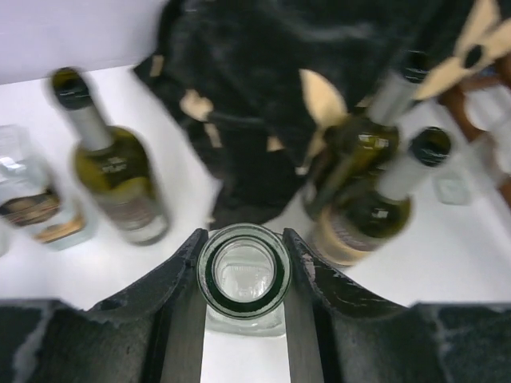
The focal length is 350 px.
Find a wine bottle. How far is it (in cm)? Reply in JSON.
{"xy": [363, 219], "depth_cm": 31.7}
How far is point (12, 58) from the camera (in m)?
0.561
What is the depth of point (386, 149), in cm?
35.1
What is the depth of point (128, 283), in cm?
46.2
